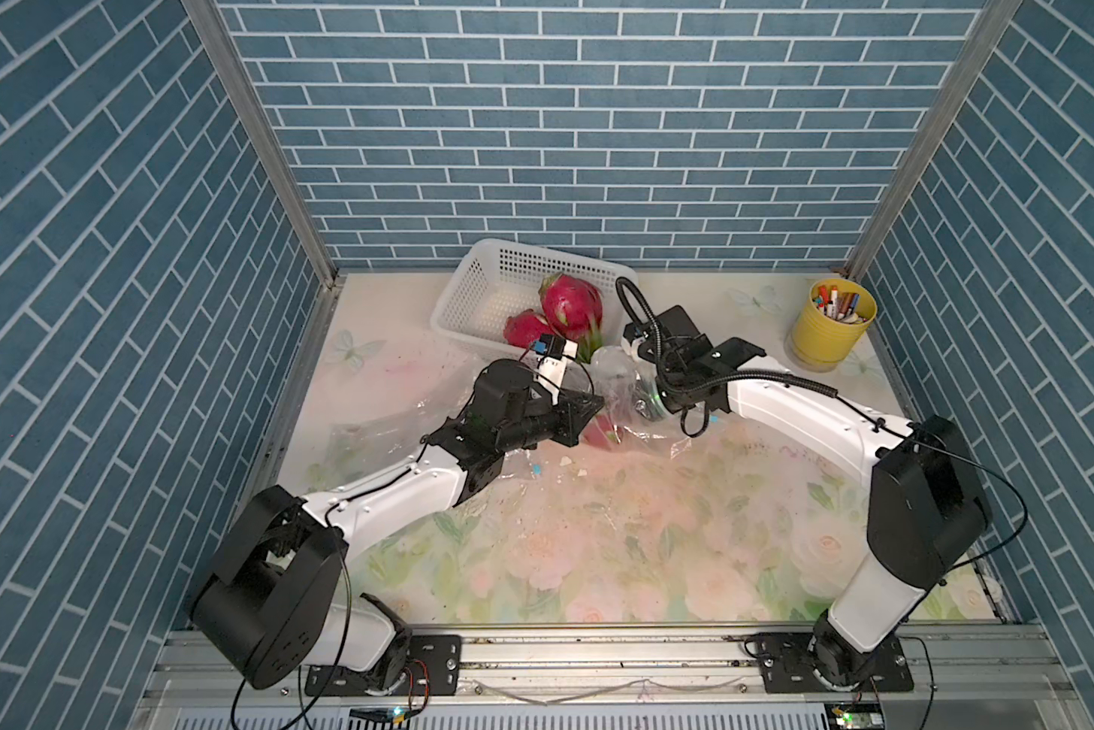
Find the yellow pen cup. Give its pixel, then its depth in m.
(834, 313), 1.028 m
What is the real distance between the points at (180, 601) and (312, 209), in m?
0.71
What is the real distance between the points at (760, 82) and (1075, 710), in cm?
100.2
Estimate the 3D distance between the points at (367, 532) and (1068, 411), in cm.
88.2
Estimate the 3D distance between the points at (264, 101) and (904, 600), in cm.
115.6
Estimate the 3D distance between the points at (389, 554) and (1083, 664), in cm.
96.4
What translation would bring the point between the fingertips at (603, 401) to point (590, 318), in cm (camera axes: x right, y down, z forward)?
-1.3, -12.5, 17.3
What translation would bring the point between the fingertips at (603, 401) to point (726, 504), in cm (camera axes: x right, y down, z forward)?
20.5, 17.9, 8.0
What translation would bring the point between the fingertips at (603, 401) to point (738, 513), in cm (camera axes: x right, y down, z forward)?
22.2, 19.1, 7.0
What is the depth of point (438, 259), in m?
1.25
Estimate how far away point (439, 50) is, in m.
0.90
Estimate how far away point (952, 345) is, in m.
0.96
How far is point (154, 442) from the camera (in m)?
0.74
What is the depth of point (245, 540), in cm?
44.7
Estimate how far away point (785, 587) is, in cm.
82.7
